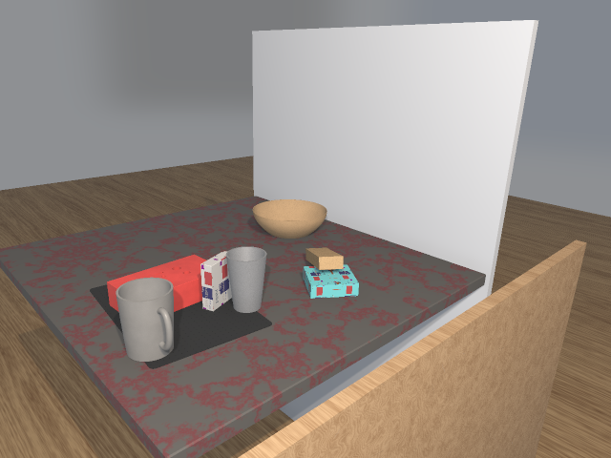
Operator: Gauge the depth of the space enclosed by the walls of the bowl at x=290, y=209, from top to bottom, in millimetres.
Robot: 54 mm
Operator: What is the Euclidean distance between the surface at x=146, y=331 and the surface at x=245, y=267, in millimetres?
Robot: 202 mm
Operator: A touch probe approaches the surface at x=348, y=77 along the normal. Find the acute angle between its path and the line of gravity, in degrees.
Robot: 90 degrees
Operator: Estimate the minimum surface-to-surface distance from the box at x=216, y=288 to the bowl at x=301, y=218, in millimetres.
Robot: 297 mm
